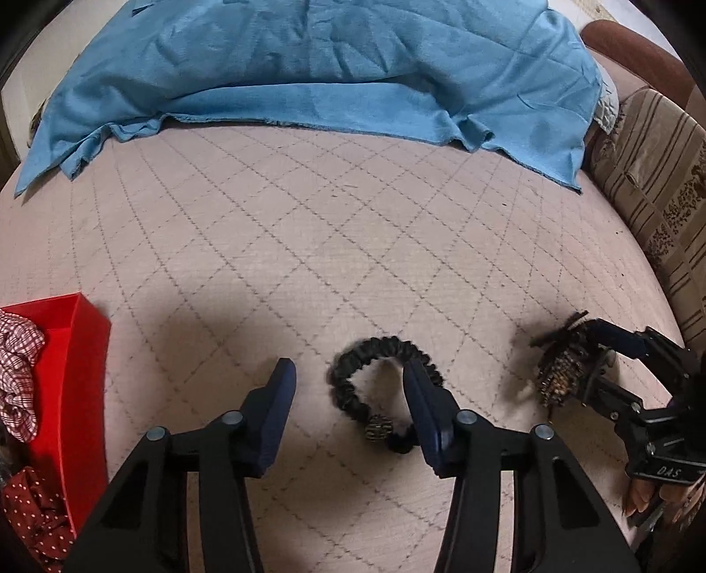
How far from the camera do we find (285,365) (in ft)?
0.37

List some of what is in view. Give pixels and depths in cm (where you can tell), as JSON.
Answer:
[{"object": "bed", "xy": [353, 247], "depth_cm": 16.7}, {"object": "red box", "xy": [84, 353]}, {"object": "blue blanket", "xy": [336, 66], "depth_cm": 23.3}, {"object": "small black hair band", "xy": [380, 388]}]

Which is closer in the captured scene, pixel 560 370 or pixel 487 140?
pixel 560 370

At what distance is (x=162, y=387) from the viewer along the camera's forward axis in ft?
0.35

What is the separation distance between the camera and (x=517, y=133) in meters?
0.30

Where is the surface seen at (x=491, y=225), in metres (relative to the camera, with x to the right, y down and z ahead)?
(0.120, -0.059, 0.202)

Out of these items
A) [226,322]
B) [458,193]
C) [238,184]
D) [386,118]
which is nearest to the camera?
[226,322]

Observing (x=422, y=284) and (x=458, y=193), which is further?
(x=458, y=193)

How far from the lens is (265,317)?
0.14 meters

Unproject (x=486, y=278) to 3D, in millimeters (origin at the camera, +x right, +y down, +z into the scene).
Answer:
(94, -12, 171)

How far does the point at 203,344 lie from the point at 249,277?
4.6cm

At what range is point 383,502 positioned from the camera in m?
0.10

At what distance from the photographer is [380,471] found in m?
0.10

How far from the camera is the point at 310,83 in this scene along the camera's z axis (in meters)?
0.25

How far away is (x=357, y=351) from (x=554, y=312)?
0.524ft

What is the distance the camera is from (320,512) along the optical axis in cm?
9.0

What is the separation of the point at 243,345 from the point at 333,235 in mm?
88

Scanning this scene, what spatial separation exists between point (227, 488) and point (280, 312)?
0.318ft
